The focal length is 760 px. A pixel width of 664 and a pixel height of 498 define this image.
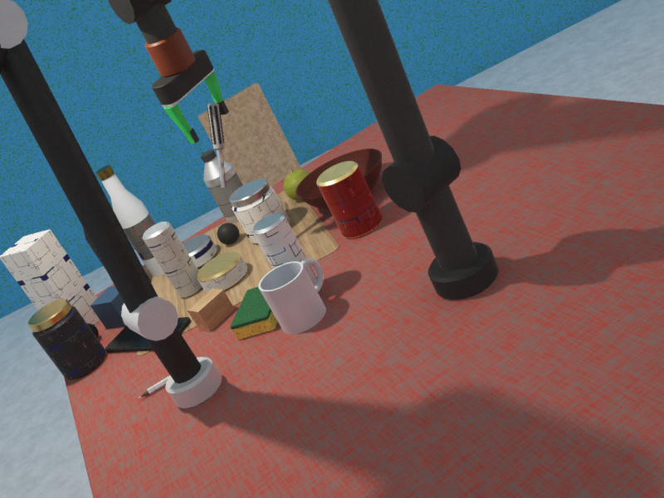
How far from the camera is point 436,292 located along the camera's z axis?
101.1 centimetres

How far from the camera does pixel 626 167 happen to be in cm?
107.3

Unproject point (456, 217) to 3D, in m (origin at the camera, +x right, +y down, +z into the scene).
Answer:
(0.153, -0.039, 0.941)

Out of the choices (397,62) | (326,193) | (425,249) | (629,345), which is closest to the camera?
(629,345)

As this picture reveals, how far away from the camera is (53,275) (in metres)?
1.368

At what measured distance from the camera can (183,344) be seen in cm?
101.7

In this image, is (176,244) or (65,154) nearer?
(65,154)

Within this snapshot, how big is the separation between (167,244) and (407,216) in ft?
1.346

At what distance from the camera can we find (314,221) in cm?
139.5

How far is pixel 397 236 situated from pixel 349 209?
0.299 ft

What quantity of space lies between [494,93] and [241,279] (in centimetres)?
65.9

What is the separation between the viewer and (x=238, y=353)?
1.104 m

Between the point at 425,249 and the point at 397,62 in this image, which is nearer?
the point at 397,62

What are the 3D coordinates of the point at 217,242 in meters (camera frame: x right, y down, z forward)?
(-0.229, -0.012, 1.520)

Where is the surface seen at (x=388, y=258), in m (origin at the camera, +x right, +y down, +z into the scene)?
(0.086, 0.014, 1.150)

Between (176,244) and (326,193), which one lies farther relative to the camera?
(176,244)

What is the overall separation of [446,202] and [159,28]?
52.1 centimetres

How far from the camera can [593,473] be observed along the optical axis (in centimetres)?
65.5

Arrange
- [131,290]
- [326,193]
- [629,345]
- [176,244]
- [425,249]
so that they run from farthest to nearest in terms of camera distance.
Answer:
[176,244]
[326,193]
[425,249]
[131,290]
[629,345]

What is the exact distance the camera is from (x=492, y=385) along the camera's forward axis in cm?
80.7

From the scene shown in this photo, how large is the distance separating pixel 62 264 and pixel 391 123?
776 millimetres

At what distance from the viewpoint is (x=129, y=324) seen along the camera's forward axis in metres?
0.997

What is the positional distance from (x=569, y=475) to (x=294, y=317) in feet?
1.601
